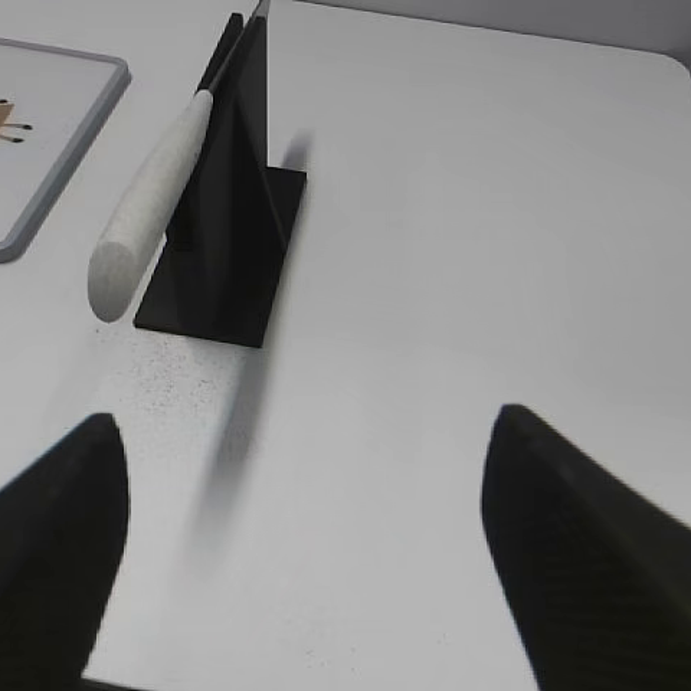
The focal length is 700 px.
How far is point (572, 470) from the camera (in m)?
0.10
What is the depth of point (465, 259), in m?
0.47
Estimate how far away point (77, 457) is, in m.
0.10
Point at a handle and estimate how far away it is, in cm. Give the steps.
Location: (134, 231)
Endpoints: (127, 192), (171, 213)
Apparent size = √((171 − 127)² + (213 − 192)²) = 49 px
True size ≈ 2.0 cm
Distance = focal length × true size / apparent size = 700 × 2.0 / 49 = 28.6 cm
